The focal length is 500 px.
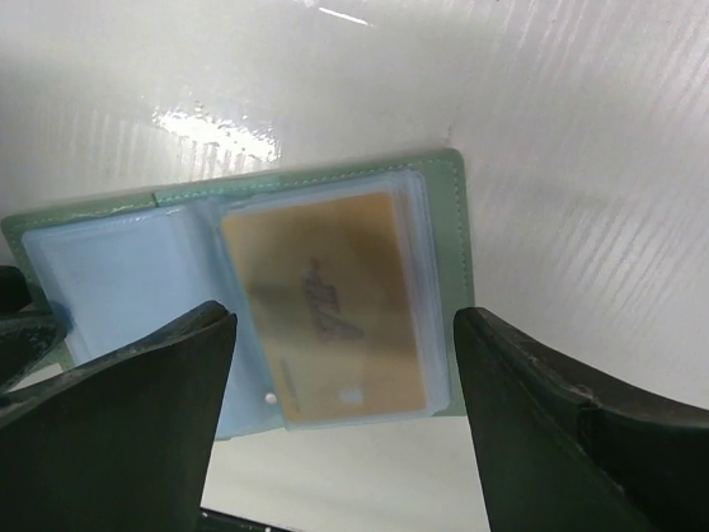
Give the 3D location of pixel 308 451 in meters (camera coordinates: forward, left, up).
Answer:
(0.213, 0.020, -0.079)

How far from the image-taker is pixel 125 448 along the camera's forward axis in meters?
0.079

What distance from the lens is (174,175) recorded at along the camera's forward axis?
16.4cm

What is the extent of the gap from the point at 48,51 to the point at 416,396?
17.0cm

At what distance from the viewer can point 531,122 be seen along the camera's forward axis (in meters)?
0.149

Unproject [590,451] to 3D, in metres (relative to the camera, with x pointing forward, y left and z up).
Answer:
(0.068, -0.032, -0.025)

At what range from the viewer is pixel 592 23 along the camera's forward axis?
5.38 inches

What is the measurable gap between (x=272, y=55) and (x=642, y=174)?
0.119 m

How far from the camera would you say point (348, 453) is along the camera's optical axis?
0.212 meters

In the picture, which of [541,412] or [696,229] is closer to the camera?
[541,412]

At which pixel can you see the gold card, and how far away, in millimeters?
(329,301), 174 millimeters

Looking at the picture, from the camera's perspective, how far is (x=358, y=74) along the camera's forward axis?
5.77 inches

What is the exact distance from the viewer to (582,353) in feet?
0.600

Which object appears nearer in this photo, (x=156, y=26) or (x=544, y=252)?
(x=156, y=26)

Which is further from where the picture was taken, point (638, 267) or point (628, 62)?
point (638, 267)

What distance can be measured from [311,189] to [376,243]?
0.090 ft

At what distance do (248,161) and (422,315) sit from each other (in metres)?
0.080

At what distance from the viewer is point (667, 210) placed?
15.8cm
